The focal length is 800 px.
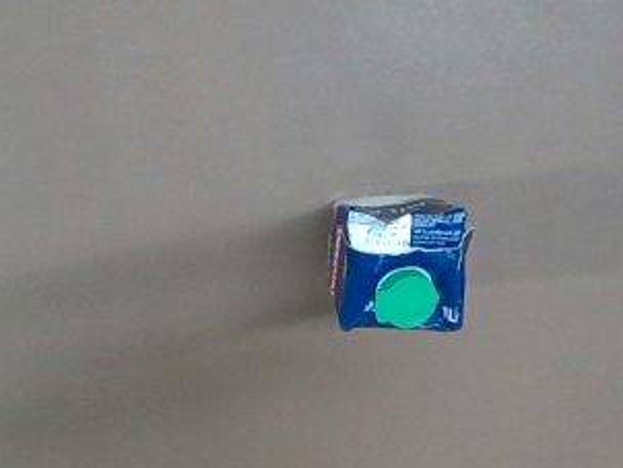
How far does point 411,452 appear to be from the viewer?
65.4 centimetres

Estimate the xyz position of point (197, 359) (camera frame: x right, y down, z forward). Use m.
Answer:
(-0.092, 0.101, 0.648)

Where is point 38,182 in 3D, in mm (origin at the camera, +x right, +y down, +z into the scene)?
(-214, -41, 632)

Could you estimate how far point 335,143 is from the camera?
61.8 cm

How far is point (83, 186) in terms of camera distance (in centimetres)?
63.1

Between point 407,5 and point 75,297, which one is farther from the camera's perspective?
point 75,297

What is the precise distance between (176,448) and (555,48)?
43.9 cm

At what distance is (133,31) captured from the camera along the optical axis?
611 millimetres

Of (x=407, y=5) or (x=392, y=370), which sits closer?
(x=407, y=5)

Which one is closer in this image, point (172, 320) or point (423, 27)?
point (423, 27)

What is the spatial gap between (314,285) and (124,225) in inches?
6.18

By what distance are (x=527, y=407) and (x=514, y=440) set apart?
0.097 ft

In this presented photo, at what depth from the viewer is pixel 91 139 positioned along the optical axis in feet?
2.050

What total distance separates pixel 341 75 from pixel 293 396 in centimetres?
25.9

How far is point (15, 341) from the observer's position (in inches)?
25.66

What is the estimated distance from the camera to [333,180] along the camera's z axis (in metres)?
0.622

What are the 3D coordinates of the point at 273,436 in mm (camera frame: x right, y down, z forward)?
(-31, 165, 656)

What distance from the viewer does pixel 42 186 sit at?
63.2 cm

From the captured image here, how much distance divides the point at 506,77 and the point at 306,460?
1.135 ft

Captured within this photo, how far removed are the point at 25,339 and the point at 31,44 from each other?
234 millimetres

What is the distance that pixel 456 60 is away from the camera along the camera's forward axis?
0.605 m
